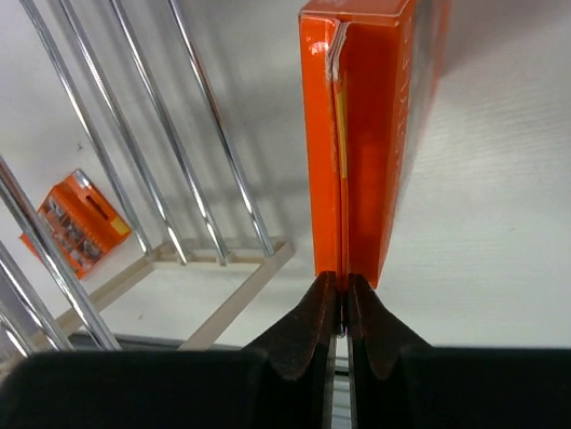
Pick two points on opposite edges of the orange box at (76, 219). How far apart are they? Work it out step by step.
Real size: about 9.8 cm
Edge pixels: (51, 189), (105, 254)
Size in pixels = sqrt((105 - 51)^2 + (254 - 189)^2) = 85 px
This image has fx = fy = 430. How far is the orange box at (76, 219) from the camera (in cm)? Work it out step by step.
Distance = focal length * real size / size in pixels = 430 * 9.8 / 85 = 49.6 cm
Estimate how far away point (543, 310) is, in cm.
33.7
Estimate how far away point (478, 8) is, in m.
0.252
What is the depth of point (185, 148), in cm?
41.0
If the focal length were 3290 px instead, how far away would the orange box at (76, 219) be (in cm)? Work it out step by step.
Distance = focal length * real size / size in pixels = 3290 * 9.8 / 85 = 379.3 cm
